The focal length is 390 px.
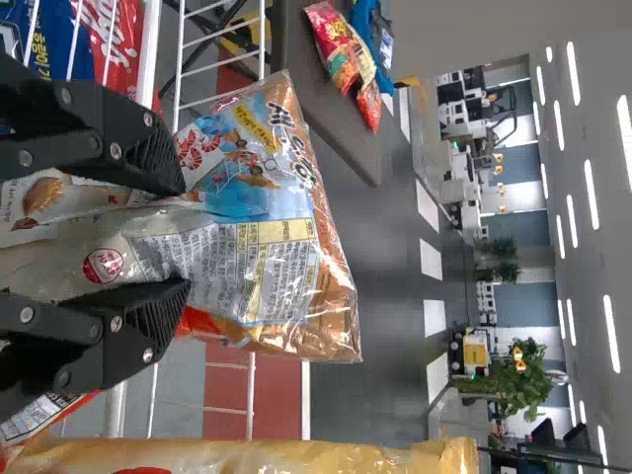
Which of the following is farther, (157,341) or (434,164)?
(434,164)

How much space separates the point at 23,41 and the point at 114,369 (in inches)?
9.70

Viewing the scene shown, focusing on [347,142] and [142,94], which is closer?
[142,94]

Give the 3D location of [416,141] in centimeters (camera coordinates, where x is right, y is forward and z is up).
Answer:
(152.3, 618.6, 148.4)

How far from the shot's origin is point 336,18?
3.474 feet

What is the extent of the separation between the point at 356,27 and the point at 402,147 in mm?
4425

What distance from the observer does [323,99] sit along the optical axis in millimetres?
1077

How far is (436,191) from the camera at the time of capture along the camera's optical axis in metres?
7.069

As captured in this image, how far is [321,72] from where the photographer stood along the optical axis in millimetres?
1071

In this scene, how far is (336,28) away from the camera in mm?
1046

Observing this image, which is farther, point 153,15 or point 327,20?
point 327,20

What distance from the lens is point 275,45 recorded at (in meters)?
0.929

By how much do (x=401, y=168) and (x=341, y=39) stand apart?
4528 millimetres

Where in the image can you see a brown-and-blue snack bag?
[277, 238]

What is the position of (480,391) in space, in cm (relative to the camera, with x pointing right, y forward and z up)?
(285.9, 691.0, -281.3)

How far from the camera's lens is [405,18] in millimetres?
1741

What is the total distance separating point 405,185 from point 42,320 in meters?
5.610

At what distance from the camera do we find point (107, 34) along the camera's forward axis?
29.2 centimetres
